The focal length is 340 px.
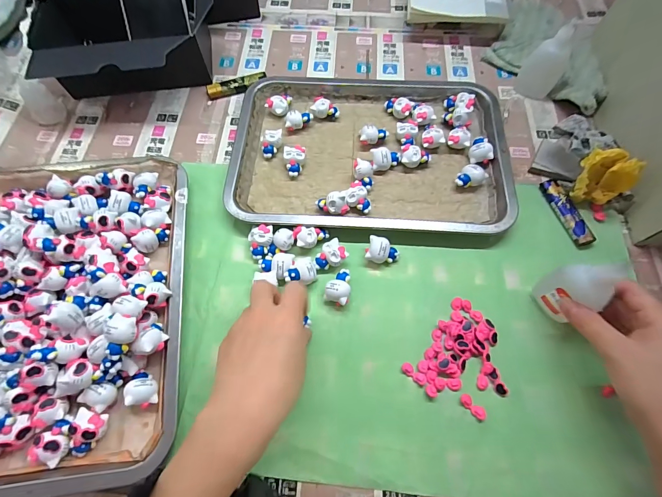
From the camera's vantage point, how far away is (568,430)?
0.940 feet

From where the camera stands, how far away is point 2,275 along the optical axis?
30.6 centimetres

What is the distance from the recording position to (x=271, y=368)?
0.744 ft

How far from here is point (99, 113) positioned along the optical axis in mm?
437

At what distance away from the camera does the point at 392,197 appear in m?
0.382

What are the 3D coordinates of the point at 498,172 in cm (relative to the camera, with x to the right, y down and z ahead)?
(18.8, -8.6, 38.1)

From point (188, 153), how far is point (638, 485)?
20.95 inches

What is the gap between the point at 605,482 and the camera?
27.2 centimetres

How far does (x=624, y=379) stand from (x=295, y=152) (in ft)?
1.158

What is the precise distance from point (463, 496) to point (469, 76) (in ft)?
1.591

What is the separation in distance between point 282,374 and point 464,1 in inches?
21.01

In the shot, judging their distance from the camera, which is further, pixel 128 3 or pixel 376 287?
pixel 128 3

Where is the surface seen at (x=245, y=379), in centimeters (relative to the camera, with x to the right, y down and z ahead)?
(-5.6, 8.5, 22.1)

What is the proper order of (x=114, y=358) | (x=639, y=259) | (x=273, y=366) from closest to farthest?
(x=273, y=366)
(x=114, y=358)
(x=639, y=259)

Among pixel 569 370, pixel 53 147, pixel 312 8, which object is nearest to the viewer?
pixel 569 370

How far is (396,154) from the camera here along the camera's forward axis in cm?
39.1

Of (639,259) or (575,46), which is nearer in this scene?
(639,259)

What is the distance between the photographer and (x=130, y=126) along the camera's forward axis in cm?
42.8

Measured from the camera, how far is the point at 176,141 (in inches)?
16.56

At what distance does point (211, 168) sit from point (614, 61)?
19.51 inches

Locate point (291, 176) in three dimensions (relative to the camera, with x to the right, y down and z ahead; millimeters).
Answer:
(-45, -82, 388)

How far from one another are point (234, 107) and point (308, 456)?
15.95 inches

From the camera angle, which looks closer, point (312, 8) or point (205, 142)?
point (205, 142)
